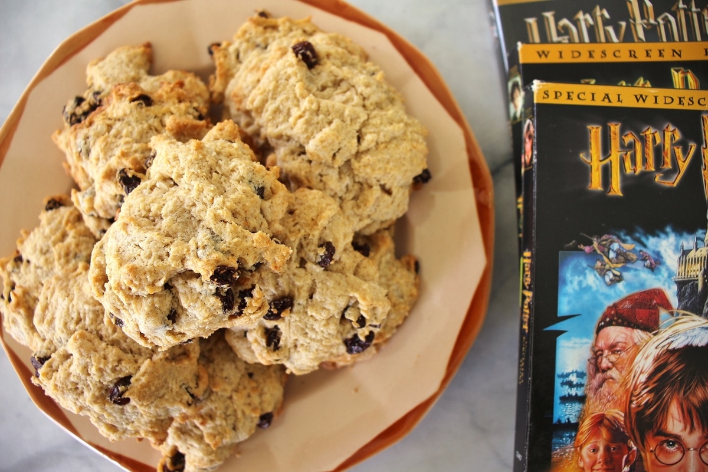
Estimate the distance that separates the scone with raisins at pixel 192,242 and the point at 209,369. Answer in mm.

Approximately 81 millimetres.

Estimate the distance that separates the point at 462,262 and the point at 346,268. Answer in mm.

Approximately 65 millimetres.

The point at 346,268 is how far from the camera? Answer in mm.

Approximately 247 millimetres.

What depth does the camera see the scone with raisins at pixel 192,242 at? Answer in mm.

Approximately 207 millimetres.

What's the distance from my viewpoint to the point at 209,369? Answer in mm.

Approximately 264 millimetres.

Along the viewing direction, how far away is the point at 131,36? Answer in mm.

Approximately 282 millimetres.

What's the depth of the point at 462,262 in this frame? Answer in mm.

Approximately 282 millimetres.

